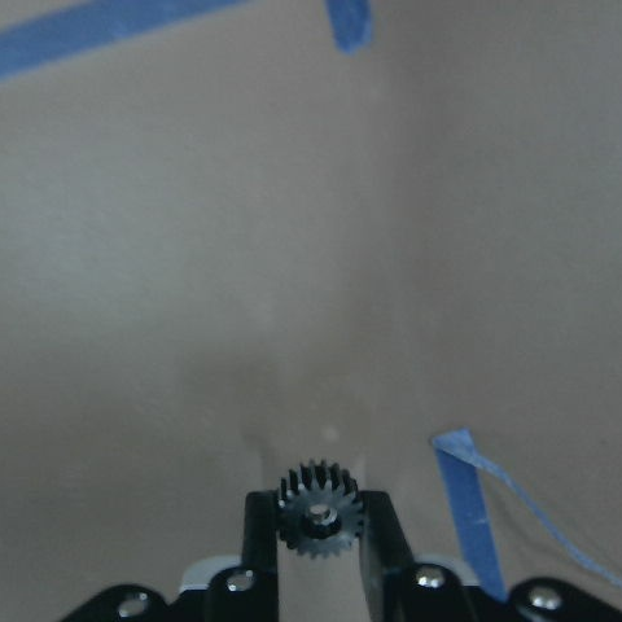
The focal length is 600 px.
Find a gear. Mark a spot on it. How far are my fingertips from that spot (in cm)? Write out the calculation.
Where the fingertips would meet: at (317, 528), depth ≈ 16.0 cm
Gear: at (320, 502), depth ≈ 14.3 cm
Ahead = object depth - fingertip depth = 14.3 - 16.0 = -1.7 cm
Right of the fingertips ≈ 0.0 cm
Down from the fingertips ≈ -1.2 cm
Distance = sqrt(ahead^2 + right^2 + down^2) = sqrt((-1.7)^2 + 0.0^2 + (-1.2)^2) = 2.1 cm
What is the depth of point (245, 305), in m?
0.157
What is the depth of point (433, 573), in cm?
11.1
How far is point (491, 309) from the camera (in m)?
0.160
